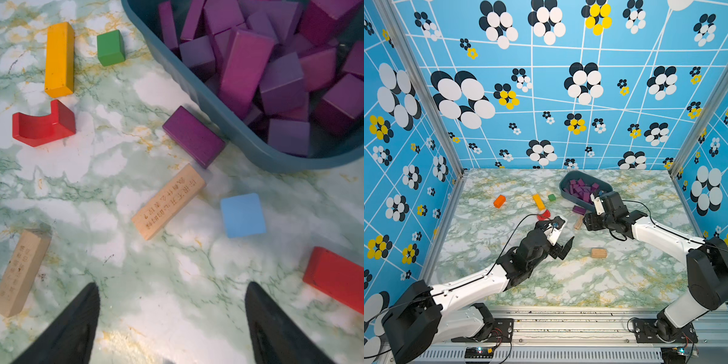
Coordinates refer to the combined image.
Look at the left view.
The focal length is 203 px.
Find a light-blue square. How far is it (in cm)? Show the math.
Location: (243, 215)
Edges: (223, 219), (262, 211)
Size in the image = sqrt((262 - 223)^2 + (219 - 211)^2) = 40 px
Real size ≈ 3.1 cm
Depth = focal length * real size / size in the image = 203 * 3.1 / 40 = 15.7 cm
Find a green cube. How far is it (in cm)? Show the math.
Location: (110, 47)
Edges: (97, 51), (123, 45)
Size in the image = sqrt((123 - 97)^2 + (51 - 45)^2) = 27 px
Real size ≈ 3.2 cm
Depth = focal length * real size / size in the image = 203 * 3.2 / 27 = 24.1 cm
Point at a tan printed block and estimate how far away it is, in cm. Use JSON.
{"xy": [168, 202], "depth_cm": 19.1}
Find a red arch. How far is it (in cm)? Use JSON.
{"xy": [44, 123], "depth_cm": 23.2}
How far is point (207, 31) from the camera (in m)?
0.208
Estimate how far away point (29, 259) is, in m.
0.201
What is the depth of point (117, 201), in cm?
21.2
